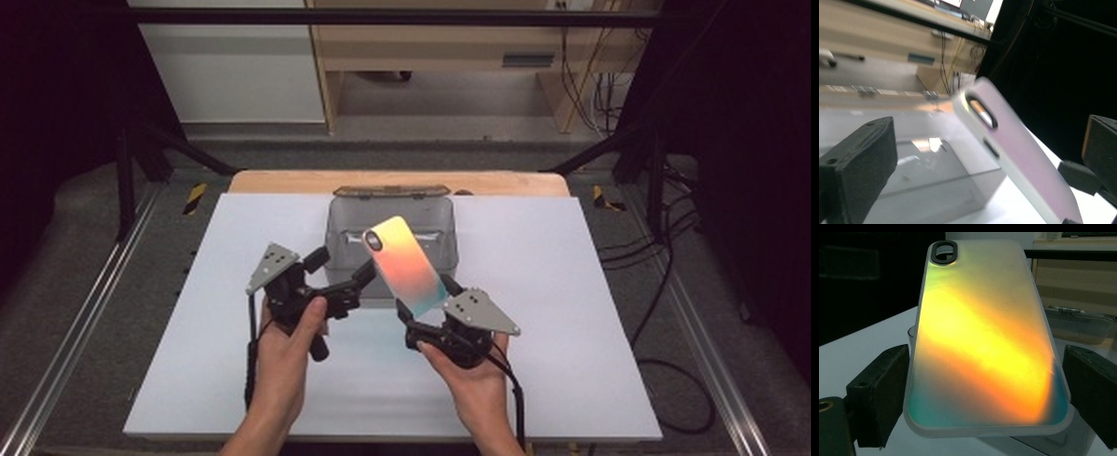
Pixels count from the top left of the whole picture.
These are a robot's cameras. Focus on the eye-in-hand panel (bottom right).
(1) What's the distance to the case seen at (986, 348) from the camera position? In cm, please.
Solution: The camera is 9.8 centimetres from the case seen at (986, 348).
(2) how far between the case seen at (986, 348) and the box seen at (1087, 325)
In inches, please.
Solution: They're about 9.8 inches apart.
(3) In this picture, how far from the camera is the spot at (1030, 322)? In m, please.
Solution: 0.113 metres or so.
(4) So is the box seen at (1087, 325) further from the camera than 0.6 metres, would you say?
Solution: Nope
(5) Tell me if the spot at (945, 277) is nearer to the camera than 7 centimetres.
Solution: Nope
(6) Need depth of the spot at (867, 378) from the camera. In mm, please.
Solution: Roughly 66 millimetres.
